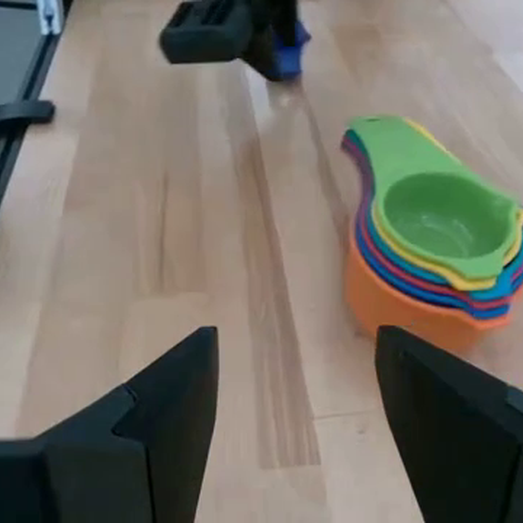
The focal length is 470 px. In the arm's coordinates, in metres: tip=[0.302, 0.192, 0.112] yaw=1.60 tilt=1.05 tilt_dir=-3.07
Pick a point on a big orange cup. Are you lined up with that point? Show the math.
Big orange cup: at (382, 305)
Where the gripper would land if it went straight down: (296, 488)
Offset right in the image ~ 0.044 m
Offset up in the image ~ 0.070 m
Image right, in the arm's axes = (cos(yaw), sin(yaw)) = (cos(1.60), sin(1.60)) = (-0.029, 1.000)
Image up, in the arm's axes = (-sin(yaw), cos(yaw)) = (-1.000, -0.029)
Move = offset right * image right + offset up * image up = 0.044 * (-0.029, 1.000) + 0.070 * (-1.000, -0.029) = (-0.071, 0.042) m
New position = tip + move = (0.302, 0.192) + (-0.071, 0.042) = (0.231, 0.234) m
Length of the move = sqrt((-0.071)**2 + 0.042**2) = 0.082 m
Lined up (within 0.02 m)? 0.082 >= 0.02, so no
